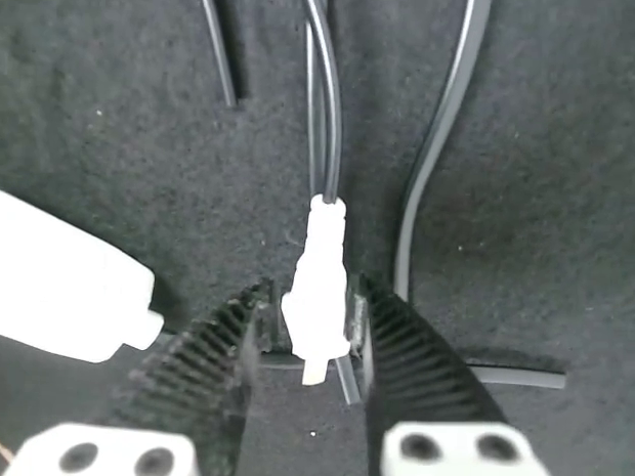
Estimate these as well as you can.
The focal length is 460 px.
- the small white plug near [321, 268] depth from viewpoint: 12 cm
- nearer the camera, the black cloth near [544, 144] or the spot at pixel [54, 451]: The spot at pixel [54, 451]
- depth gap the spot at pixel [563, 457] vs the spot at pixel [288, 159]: 6 cm
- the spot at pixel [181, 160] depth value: 12 cm
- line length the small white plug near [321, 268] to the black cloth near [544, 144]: 6 cm
